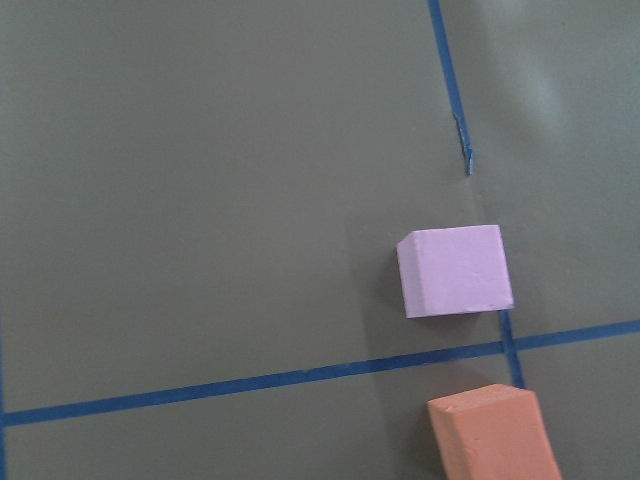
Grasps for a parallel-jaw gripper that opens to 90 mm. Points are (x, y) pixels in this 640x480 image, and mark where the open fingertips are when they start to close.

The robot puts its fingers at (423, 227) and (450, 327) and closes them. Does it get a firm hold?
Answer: Yes

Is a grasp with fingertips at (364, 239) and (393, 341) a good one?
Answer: No

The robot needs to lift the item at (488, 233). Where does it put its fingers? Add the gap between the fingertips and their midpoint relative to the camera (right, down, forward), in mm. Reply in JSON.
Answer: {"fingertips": [[437, 219], [461, 333]], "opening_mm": 88, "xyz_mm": [98, 25, 353]}

